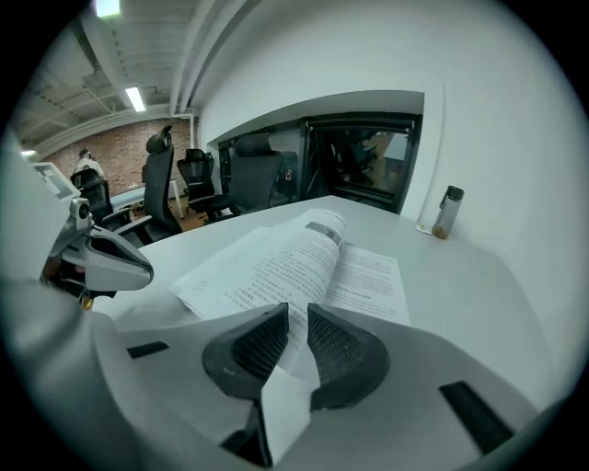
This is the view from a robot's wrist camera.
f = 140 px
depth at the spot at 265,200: 1.04 meters
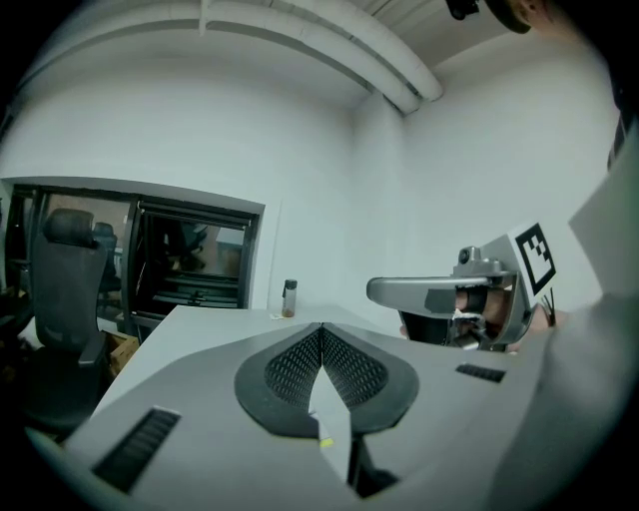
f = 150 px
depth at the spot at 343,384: 0.08 meters
